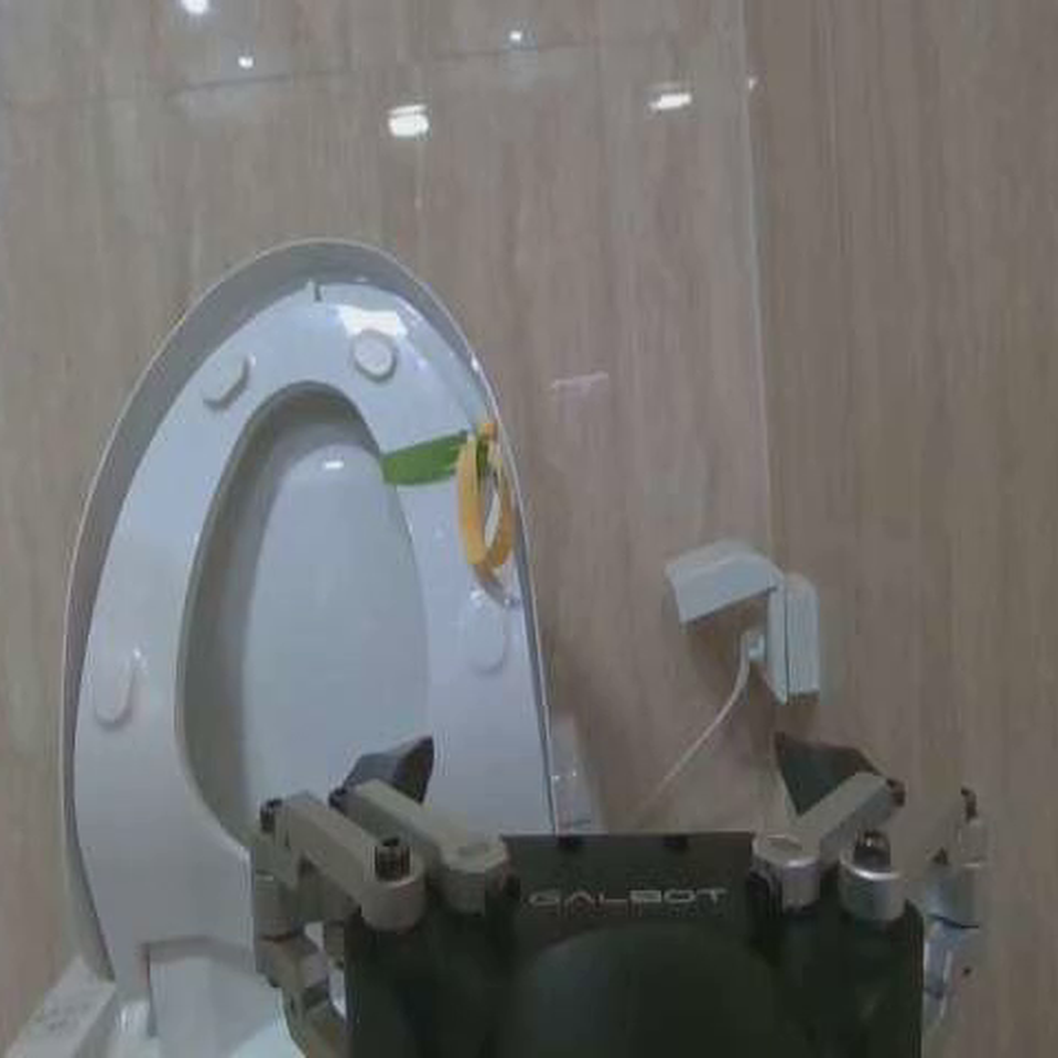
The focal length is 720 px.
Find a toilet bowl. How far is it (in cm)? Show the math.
Pixel: (287, 616)
Edge pixels: (67, 634), (544, 693)
Size in the image = sqrt((544 - 67)**2 + (693 - 634)**2) = 481 px
Actual size ~ 38.7 cm
Depth = focal length * actual size / size in the image = 720 * 38.7 / 481 = 57.9 cm
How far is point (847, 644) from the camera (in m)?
0.72
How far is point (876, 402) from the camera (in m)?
0.62
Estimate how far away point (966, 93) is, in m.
0.47
